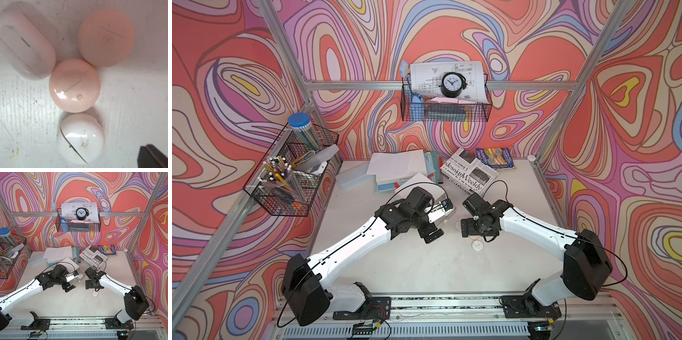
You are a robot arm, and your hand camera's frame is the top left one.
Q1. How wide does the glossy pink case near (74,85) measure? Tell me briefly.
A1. Roughly 1.9 inches.

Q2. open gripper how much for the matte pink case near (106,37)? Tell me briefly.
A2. Looks like 1.9 inches.

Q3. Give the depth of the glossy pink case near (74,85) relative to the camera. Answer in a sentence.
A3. That's 5.7 inches.

